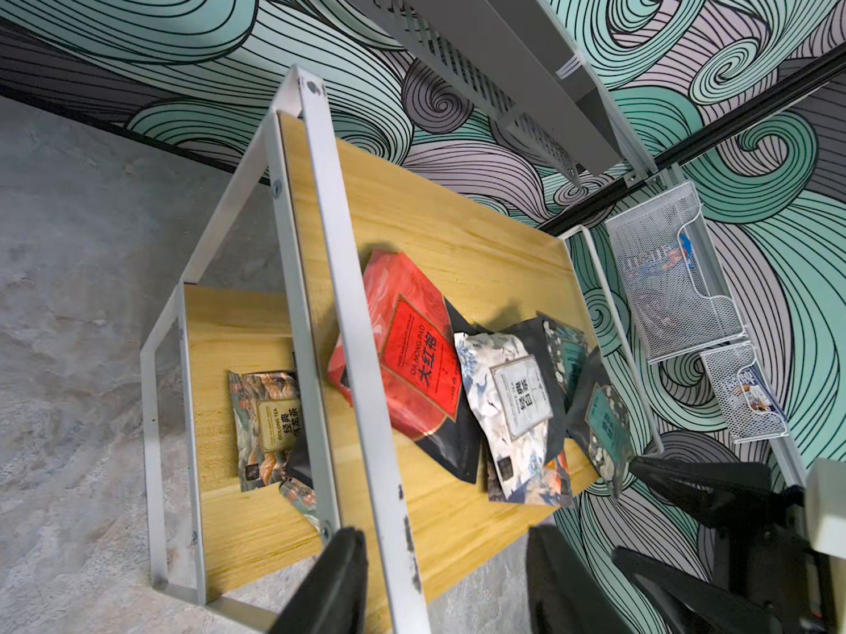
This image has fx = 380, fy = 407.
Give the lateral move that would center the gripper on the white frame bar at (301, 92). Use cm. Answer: left 5.7 centimetres
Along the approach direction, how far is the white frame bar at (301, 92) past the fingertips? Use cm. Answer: 10.9 centimetres
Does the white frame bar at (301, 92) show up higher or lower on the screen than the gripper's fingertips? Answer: higher
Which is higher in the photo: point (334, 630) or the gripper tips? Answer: the gripper tips
